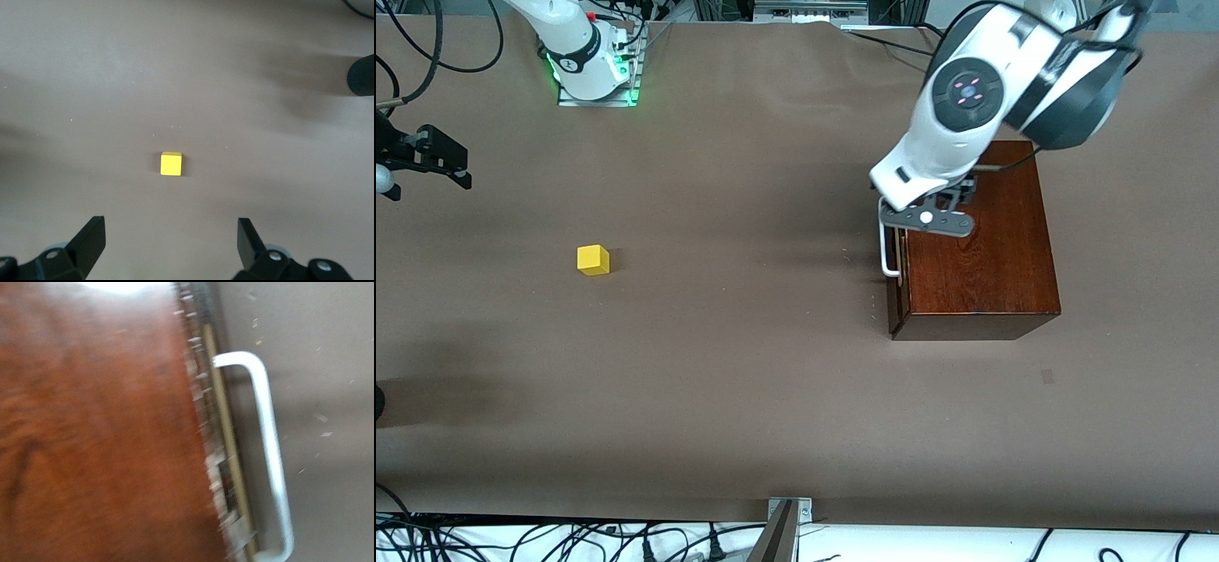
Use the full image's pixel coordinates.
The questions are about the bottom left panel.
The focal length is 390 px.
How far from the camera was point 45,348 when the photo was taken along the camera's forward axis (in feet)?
0.715

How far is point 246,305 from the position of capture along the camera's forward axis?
39.2 cm

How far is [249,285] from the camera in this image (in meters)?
0.387

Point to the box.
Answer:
(62, 459)

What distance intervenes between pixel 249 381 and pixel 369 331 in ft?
0.429

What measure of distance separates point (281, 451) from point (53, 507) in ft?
0.853

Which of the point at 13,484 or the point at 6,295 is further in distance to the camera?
the point at 13,484

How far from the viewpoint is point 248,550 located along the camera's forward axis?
0.250 meters

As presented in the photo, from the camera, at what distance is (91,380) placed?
218 millimetres

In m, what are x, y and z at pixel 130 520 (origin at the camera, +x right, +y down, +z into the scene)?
(-0.034, 0.060, 0.237)

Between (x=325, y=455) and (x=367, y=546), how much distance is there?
13.1cm

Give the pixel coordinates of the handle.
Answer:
(270, 459)

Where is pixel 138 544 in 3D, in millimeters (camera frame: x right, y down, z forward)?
(-30, 76, 240)

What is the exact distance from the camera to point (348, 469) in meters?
0.416

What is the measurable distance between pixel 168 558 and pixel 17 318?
15.9cm

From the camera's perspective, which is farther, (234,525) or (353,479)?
(353,479)

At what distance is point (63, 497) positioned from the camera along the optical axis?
0.239 m

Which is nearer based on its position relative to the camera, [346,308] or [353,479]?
[346,308]

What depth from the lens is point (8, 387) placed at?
226 millimetres
